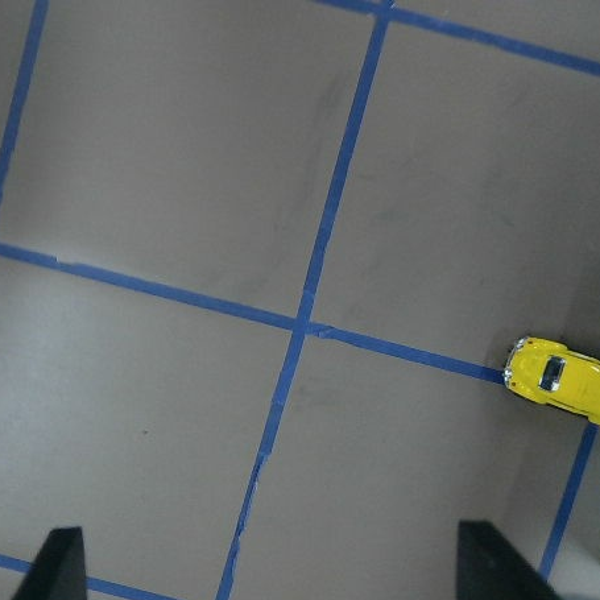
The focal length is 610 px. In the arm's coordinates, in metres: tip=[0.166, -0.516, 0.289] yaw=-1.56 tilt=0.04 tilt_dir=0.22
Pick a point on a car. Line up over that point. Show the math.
Car: at (549, 375)
Going straight down, the gripper lands at: (242, 370)
Offset right in the picture ≈ 0.222 m
Offset up in the picture ≈ -0.003 m
Picture right, in the arm's axes = (cos(yaw), sin(yaw)) = (cos(-1.56), sin(-1.56)) = (0.011, -1.000)
Picture up, in the arm's axes = (-sin(yaw), cos(yaw)) = (1.000, 0.011)
Move = offset right × picture right + offset up × picture up = 0.222 × (0.011, -1.000) + (-0.003) × (1.000, 0.011) = (-0.001, -0.222) m
Goal = tip + move = (0.166, -0.516) + (-0.001, -0.222) = (0.165, -0.738) m
Length of the move = √((-0.001)² + (-0.222)²) = 0.222 m
Lined up before moving (within 0.02 m)? 0.222 ≥ 0.02, so no
